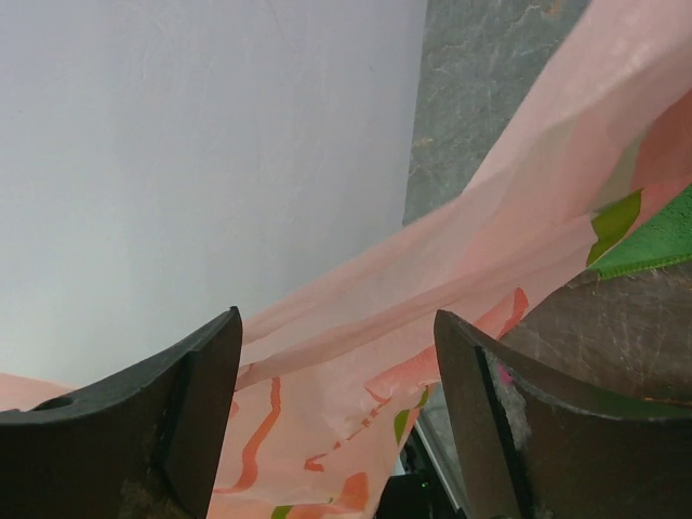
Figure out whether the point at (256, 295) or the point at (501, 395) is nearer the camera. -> point at (501, 395)
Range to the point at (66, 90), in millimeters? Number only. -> 546
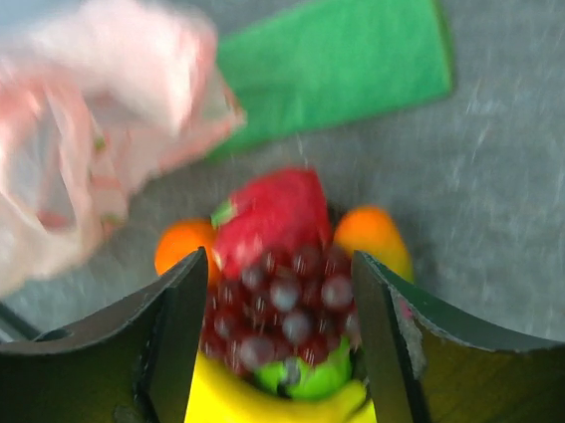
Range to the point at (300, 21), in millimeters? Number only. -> 422
